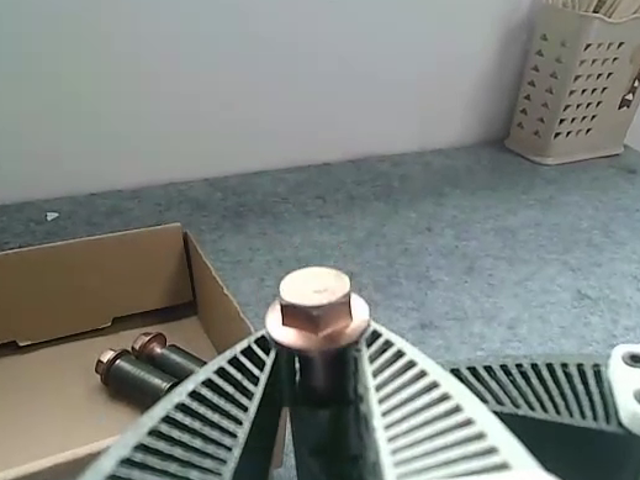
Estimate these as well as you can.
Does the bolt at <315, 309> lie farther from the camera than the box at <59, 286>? No
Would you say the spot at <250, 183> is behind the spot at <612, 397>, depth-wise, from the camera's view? Yes
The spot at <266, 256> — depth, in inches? Approximately 16.4 inches
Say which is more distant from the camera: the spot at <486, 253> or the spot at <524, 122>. The spot at <524, 122>
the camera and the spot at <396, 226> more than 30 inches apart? No
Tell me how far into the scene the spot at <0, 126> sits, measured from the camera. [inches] Approximately 16.3 inches
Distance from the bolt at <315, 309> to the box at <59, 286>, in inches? Approximately 9.9 inches
